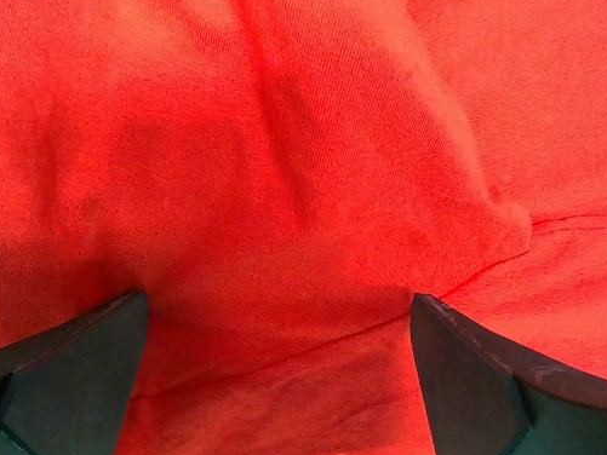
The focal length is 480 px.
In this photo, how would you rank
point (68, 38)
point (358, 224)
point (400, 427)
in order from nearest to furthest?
point (68, 38)
point (358, 224)
point (400, 427)

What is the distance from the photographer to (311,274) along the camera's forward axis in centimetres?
14.3

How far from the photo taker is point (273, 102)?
131 millimetres

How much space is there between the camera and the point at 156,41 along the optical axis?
0.403 ft

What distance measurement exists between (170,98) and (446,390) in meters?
0.102

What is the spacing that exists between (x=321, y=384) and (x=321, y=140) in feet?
0.268

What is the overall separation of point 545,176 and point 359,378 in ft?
0.296

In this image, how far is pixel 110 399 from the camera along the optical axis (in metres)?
0.120

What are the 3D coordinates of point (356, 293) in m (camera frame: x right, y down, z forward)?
(0.016, 0.021, 0.147)

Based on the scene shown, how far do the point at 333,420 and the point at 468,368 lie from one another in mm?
79

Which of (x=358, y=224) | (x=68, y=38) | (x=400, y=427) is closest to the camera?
(x=68, y=38)

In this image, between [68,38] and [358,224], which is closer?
[68,38]

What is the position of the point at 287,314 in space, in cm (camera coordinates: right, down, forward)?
(-0.5, 2.7, 14.8)

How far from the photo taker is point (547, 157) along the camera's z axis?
0.154 metres

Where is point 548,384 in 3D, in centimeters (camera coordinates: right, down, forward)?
(4.0, 2.5, 7.6)

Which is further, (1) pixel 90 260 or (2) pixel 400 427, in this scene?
(2) pixel 400 427

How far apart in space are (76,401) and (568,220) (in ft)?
0.522

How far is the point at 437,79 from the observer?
0.138 meters

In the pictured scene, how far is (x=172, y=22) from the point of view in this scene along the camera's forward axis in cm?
12.3

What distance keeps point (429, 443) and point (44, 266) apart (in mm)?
143

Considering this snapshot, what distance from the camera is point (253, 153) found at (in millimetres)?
137

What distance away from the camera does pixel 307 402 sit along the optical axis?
16.0 cm

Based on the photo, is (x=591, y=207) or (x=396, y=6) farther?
(x=591, y=207)
